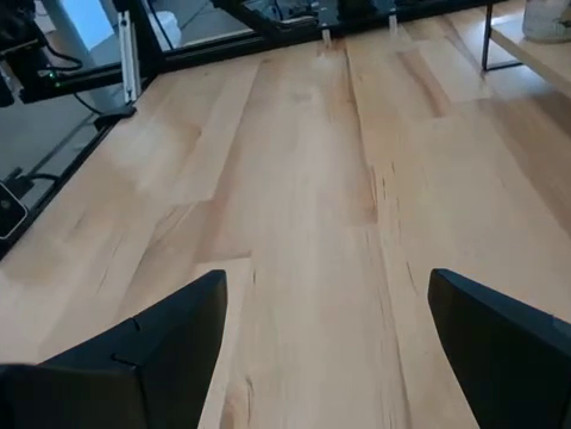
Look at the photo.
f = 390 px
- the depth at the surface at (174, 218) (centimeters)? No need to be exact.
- 34 centimeters
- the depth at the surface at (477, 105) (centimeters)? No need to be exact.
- 37 centimeters
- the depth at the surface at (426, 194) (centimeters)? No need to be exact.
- 29 centimeters
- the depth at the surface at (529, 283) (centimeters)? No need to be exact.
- 21 centimeters
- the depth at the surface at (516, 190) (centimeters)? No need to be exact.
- 27 centimeters
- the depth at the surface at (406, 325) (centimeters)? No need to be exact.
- 21 centimeters
